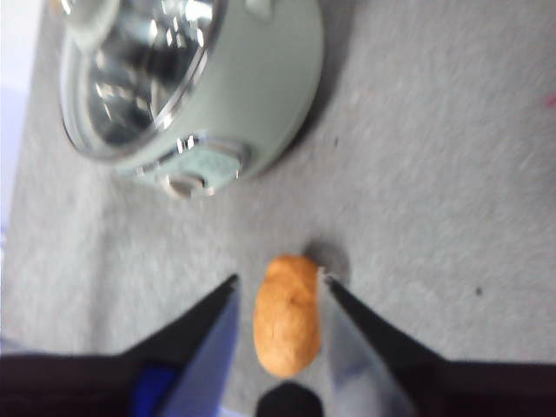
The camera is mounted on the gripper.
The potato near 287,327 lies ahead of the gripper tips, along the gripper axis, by 5.4 in.
